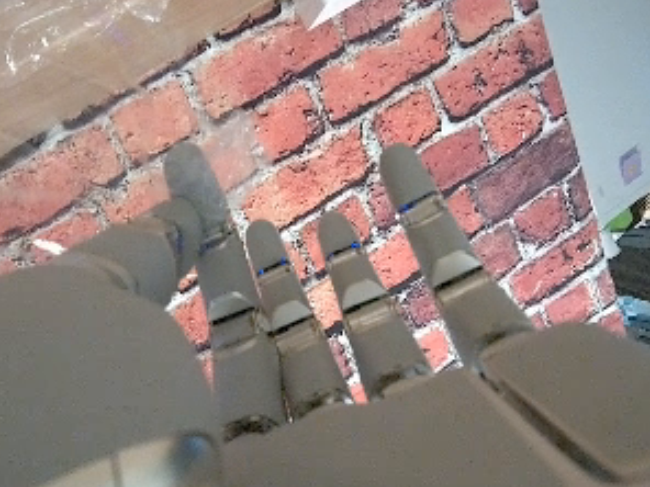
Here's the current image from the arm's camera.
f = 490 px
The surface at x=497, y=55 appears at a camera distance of 68.8 cm.
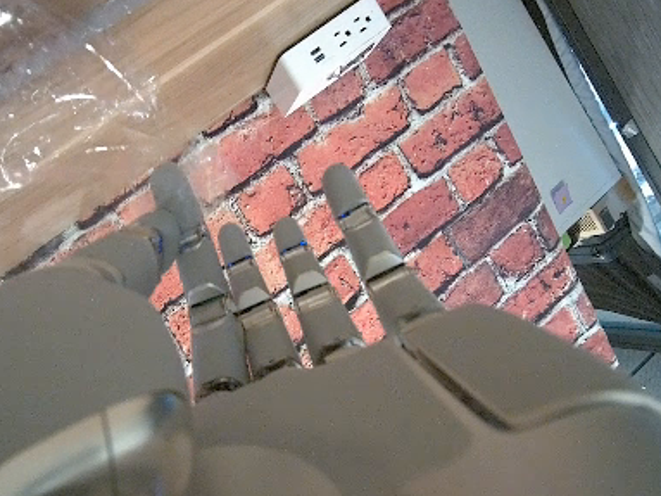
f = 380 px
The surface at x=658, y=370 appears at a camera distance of 187.5 cm.
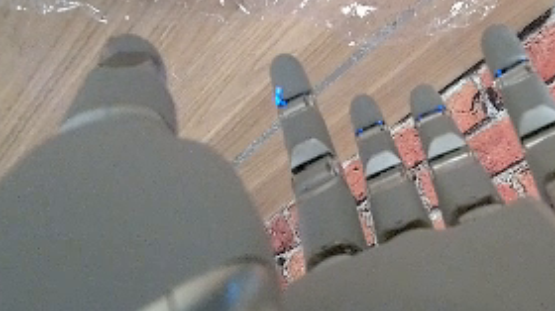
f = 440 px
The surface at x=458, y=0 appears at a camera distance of 40.2 cm.
